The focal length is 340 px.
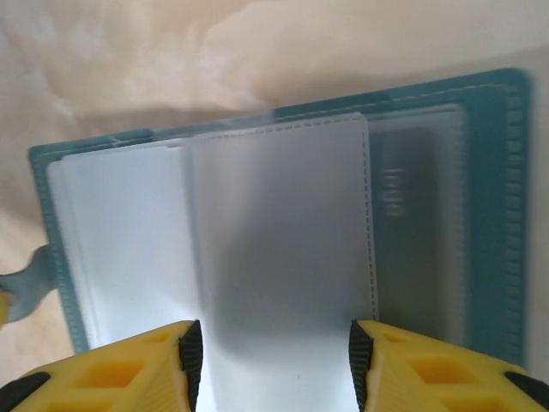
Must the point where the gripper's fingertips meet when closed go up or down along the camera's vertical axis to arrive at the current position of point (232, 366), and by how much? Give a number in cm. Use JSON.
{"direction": "down", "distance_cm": 1.8}

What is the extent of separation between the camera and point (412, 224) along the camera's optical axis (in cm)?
8.9

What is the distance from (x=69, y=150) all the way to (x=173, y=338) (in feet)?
0.328

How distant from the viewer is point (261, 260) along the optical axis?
103 mm

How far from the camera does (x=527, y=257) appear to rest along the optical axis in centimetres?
8.0

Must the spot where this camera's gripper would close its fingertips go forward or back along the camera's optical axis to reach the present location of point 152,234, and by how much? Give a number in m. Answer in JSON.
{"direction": "forward", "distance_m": 0.026}

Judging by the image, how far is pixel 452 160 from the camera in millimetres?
83

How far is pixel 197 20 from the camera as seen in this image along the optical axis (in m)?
0.106

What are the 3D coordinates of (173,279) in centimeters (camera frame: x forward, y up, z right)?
(11.9, -2.5, -3.6)

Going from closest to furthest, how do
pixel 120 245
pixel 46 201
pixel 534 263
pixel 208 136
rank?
pixel 534 263
pixel 208 136
pixel 120 245
pixel 46 201

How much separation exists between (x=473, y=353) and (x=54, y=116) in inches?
6.53

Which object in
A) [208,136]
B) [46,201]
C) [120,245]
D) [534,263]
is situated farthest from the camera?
[46,201]

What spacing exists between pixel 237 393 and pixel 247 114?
9.5cm

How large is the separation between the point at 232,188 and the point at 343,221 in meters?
0.035

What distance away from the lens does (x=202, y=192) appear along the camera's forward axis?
107mm

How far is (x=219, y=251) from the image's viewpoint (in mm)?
108

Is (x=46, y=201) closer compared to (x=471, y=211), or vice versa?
(x=471, y=211)

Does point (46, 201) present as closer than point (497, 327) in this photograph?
No

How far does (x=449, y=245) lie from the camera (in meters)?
0.086

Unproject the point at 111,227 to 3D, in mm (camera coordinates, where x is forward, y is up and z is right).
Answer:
(127, -7, -61)

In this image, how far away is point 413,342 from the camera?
75 mm

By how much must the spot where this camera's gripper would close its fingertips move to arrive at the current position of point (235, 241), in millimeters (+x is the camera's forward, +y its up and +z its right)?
(12, 25, -13)

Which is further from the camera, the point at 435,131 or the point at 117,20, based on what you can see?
the point at 117,20

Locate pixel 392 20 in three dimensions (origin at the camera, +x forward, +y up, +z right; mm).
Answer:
(84, 47, 29)

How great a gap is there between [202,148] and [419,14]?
2.70 inches

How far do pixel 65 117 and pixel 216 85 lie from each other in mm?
74

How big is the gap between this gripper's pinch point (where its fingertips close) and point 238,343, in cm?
2.5
